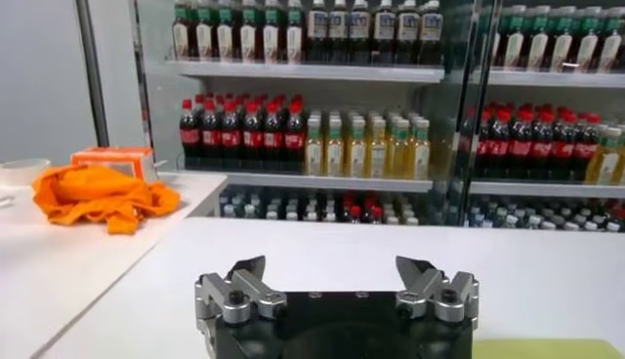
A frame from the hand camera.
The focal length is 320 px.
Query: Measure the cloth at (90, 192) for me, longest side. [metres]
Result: 0.249
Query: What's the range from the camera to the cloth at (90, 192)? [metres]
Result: 0.598
